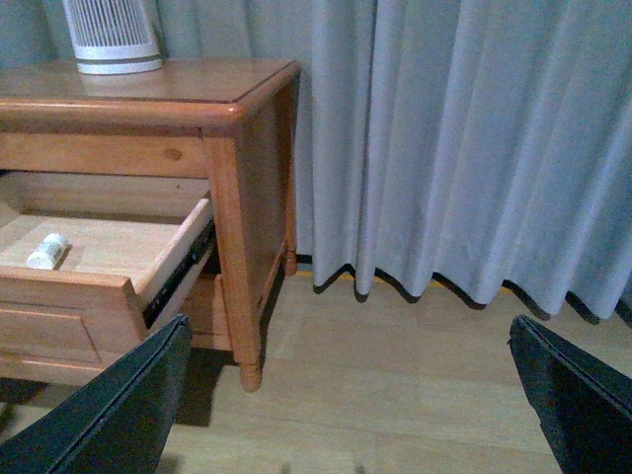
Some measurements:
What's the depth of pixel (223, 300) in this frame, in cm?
Roughly 61.1cm from the viewpoint.

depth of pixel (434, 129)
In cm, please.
Maybe 73.9cm.

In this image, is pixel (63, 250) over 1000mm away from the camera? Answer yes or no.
no

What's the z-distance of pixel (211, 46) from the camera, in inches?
Pixel (211, 46) sits about 30.8in away.

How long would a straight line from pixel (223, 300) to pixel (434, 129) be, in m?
Close to 0.493m.

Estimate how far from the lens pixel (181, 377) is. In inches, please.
The depth is 3.7in.

